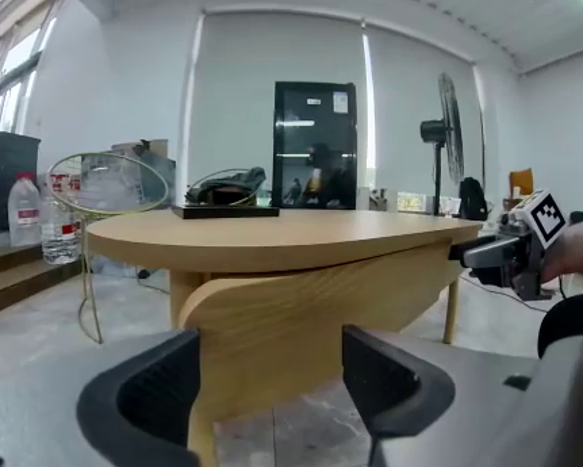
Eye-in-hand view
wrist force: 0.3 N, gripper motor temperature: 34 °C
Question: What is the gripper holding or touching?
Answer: The near gripper's jaws are open, and it doesn't appear to be holding anything.

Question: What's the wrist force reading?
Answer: 0.3 N

Question: How much distance separates the camera from the point at pixel (298, 318)? (Unit: m) Reply in plain English.
Answer: Depth: 0.13 meters.

Question: Camera-wise, the fan at pixel (449, 134) or the surface at (238, 152), which is closer? Reply in plain English.
Answer: The fan at pixel (449, 134) is closer.

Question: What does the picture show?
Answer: A gripper's view of a rounded wooden table in a bright room, with a black cabinet, a fan and water bottles around it, and another device held at the right.

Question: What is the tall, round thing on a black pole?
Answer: A standing fan

